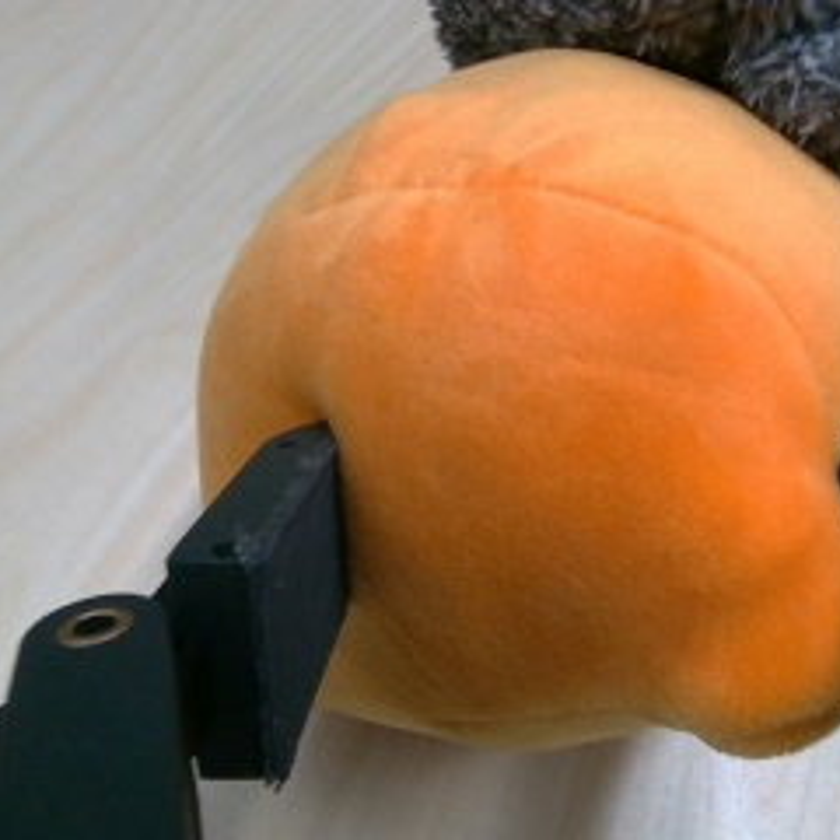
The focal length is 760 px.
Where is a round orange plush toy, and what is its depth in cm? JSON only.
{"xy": [575, 299], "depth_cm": 7.6}
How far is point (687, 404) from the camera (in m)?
0.07
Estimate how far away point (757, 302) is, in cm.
7.7
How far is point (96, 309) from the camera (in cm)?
22.3
